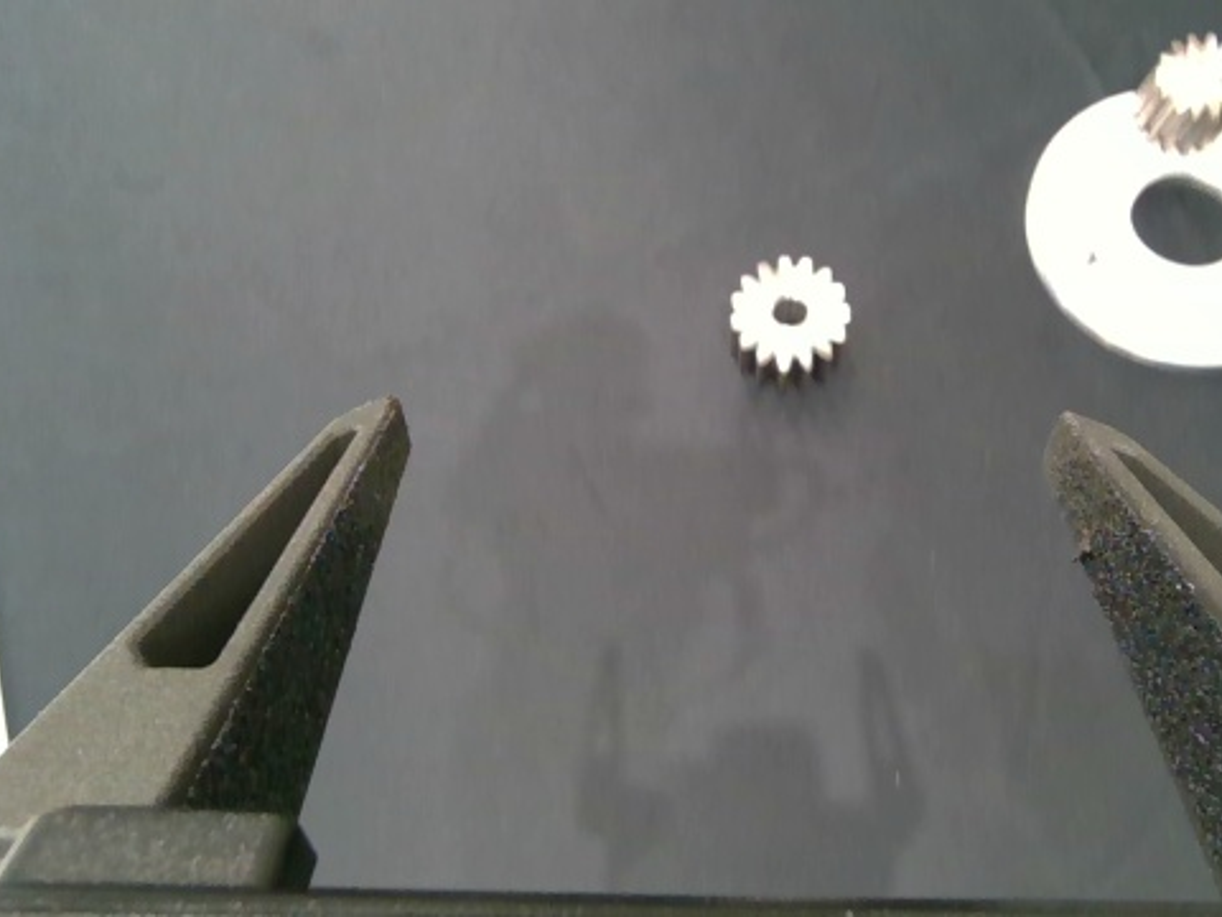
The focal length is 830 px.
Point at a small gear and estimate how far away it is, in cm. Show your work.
Pixel: (793, 314)
Opposite edges: (733, 333), (844, 302)
Span in pixels = sqrt((844 - 733)**2 + (333 - 302)**2) = 115 px
Physical span ~ 4.9 cm
Depth = focal length * physical span / span in pixels = 830 * 4.9 / 115 = 35.4 cm
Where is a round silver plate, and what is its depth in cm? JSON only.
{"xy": [1200, 317], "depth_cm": 36.2}
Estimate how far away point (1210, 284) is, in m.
0.367
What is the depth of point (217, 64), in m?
0.447
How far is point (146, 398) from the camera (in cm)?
39.0
